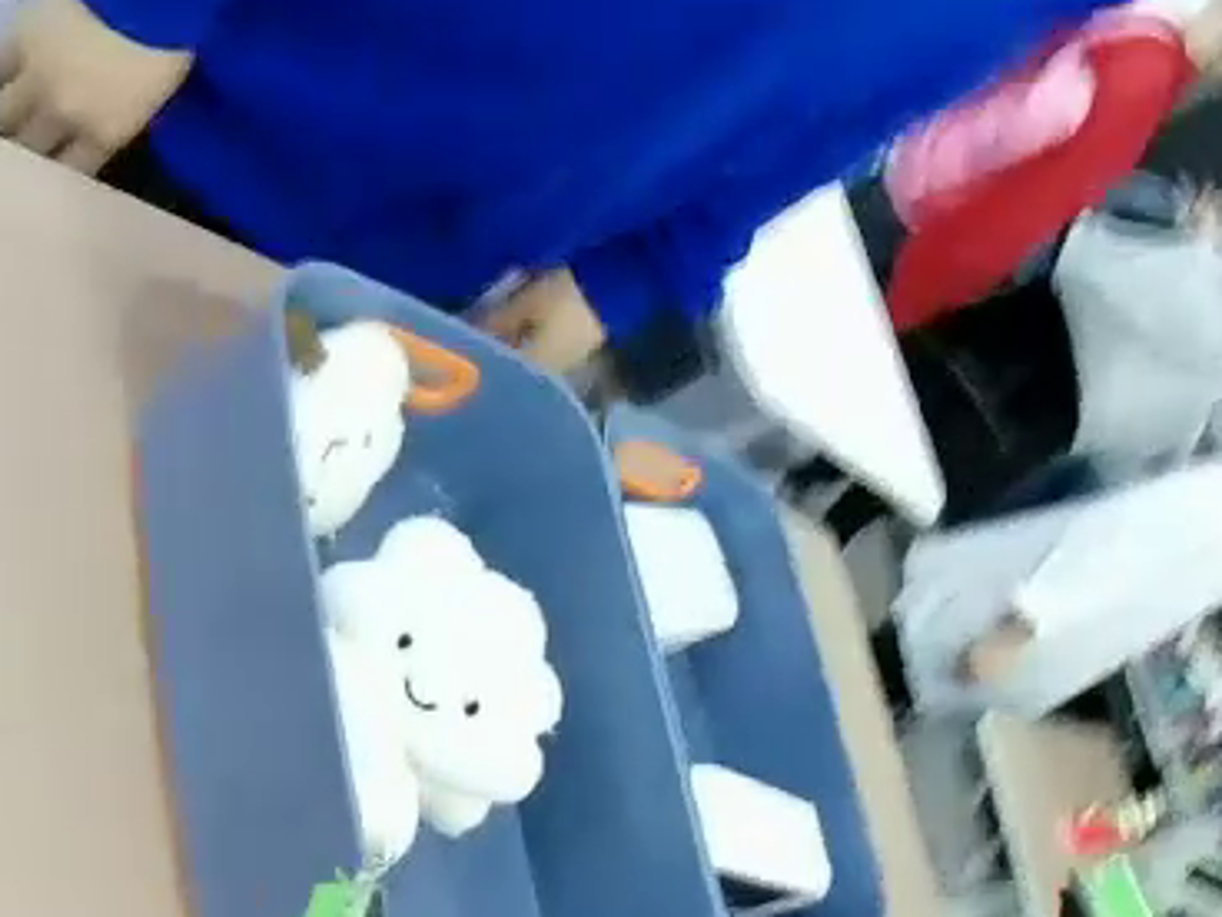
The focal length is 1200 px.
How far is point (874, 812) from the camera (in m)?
0.701
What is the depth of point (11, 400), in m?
0.370
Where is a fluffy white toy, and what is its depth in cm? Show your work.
Position in the image: (456, 636)
Edges: (392, 530), (523, 795)
Span in the image = √((523 − 392)² + (795 − 530)²) = 296 px
Actual span ≈ 11.0 cm
Depth = focal length × actual span / span in the image = 1200 × 11.0 / 296 = 44.6 cm
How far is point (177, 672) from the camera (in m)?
0.372
